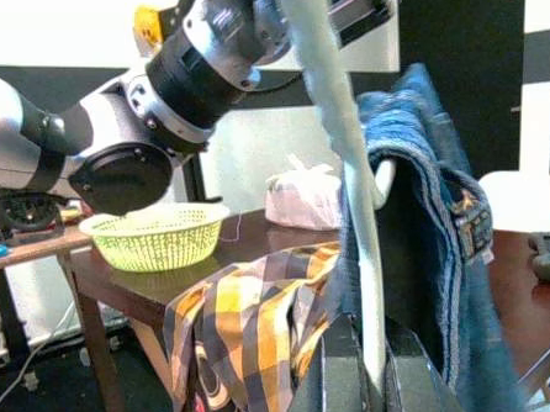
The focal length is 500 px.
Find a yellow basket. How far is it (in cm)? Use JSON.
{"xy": [164, 237], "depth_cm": 88.1}
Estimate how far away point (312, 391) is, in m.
0.077
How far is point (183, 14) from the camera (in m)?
0.303
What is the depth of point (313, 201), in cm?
106.2
